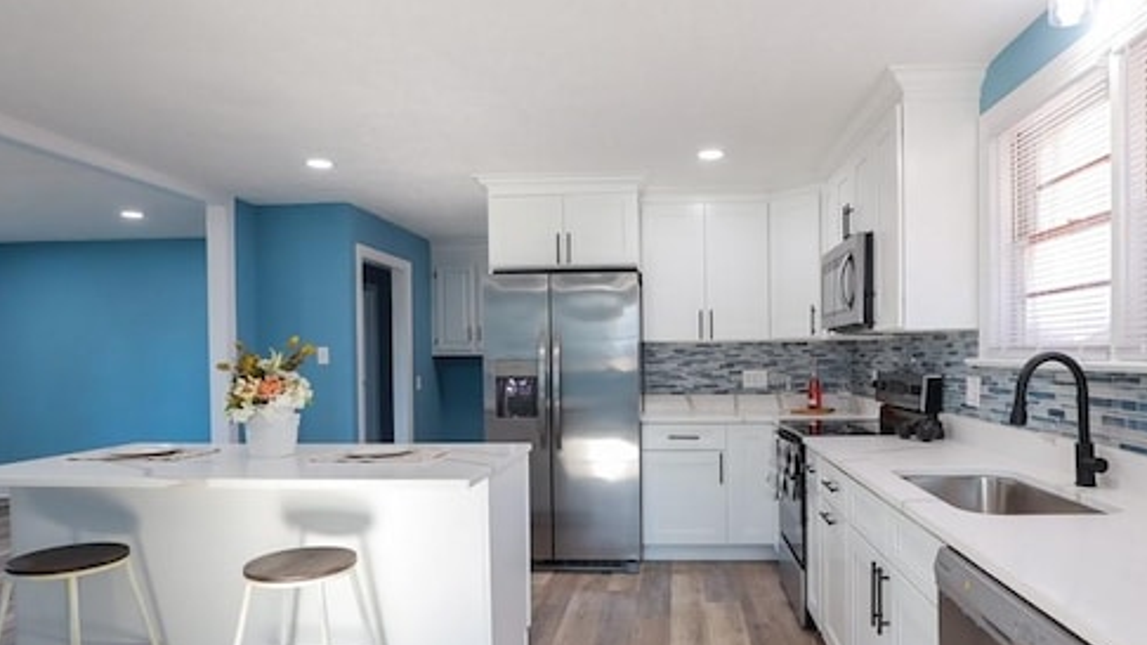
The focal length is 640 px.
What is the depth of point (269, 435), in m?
2.484
